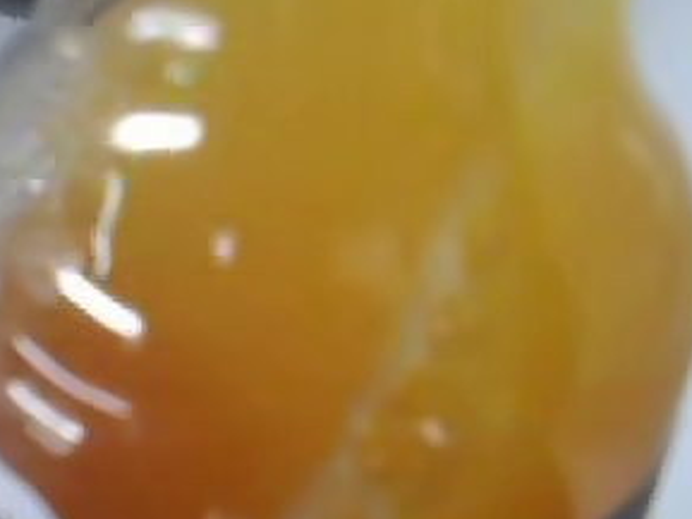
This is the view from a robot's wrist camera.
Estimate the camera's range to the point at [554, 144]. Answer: Around 26.2 cm.
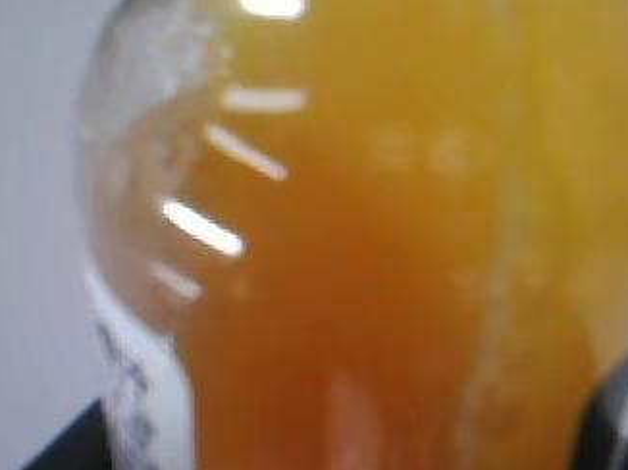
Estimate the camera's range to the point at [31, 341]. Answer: Around 48.1 cm.
